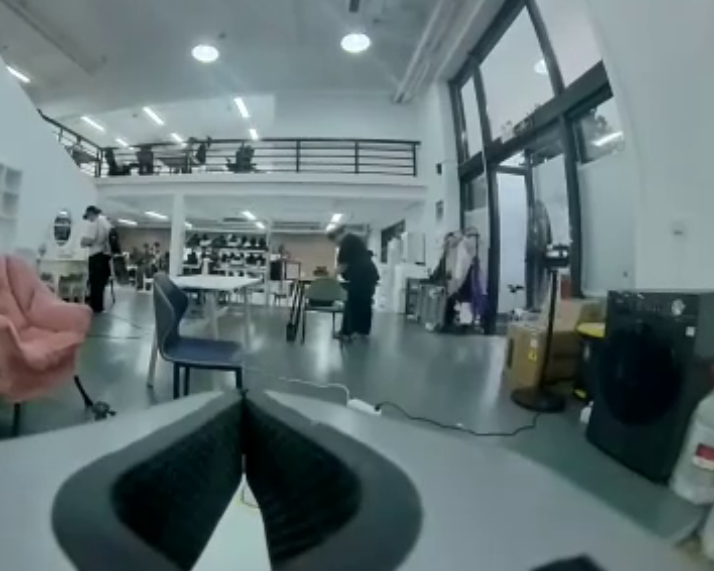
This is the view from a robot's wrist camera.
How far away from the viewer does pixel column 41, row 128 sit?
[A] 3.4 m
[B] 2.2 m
[B] 2.2 m
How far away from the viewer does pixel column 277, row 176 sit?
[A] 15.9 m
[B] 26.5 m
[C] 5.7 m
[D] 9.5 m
[C] 5.7 m
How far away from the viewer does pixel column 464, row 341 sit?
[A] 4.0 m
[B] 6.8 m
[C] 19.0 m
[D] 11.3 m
[A] 4.0 m
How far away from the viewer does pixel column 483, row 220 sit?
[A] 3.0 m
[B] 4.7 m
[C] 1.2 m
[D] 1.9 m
[B] 4.7 m
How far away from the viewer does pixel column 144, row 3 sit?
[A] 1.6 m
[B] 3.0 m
[B] 3.0 m
